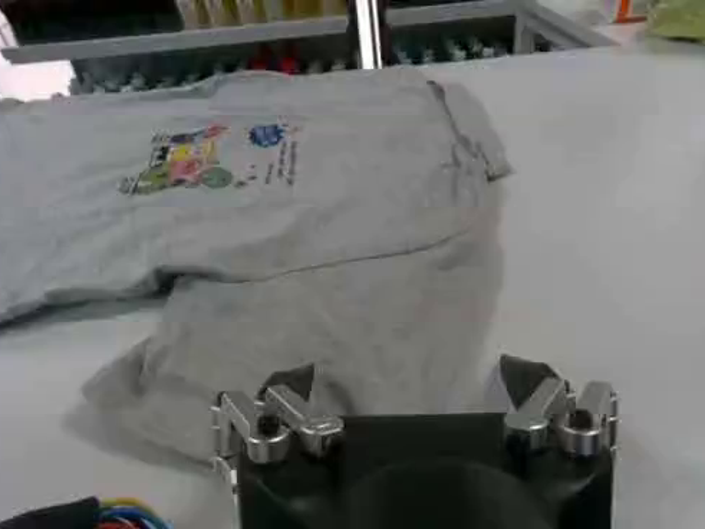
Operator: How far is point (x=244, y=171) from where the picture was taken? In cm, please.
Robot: 43.1 centimetres.
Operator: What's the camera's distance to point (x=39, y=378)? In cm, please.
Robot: 26.7 centimetres.
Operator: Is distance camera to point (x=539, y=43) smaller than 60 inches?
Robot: Yes.
